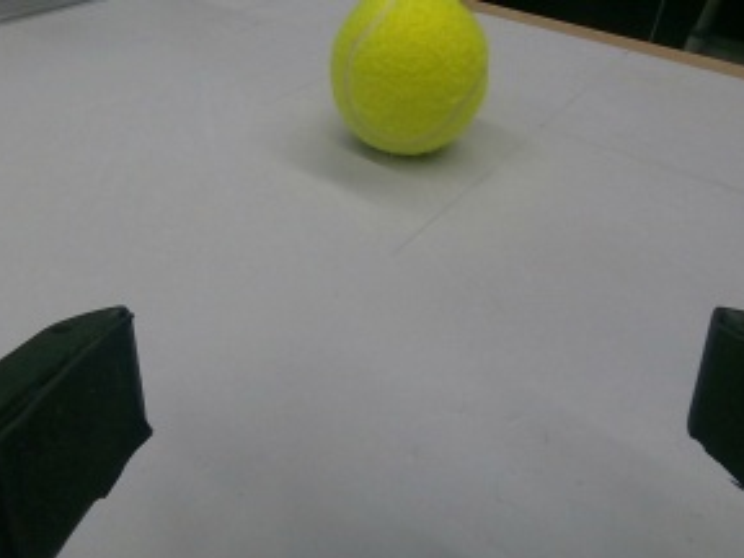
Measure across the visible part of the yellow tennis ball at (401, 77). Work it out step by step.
Actual size ≈ 6.1 cm
Opposite edges: (331, 77), (486, 77)
Size in pixels = 486 - 331 = 155 px
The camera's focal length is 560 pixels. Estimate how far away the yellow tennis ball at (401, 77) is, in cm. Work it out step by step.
Depth = focal length * actual size / size in pixels = 560 * 6.1 / 155 = 22.0 cm
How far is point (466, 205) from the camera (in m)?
0.224
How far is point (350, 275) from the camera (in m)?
0.190
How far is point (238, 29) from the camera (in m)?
0.361
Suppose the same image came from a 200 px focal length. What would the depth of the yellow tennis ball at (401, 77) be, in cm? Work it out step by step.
Depth = focal length * actual size / size in pixels = 200 * 6.1 / 155 = 7.9 cm
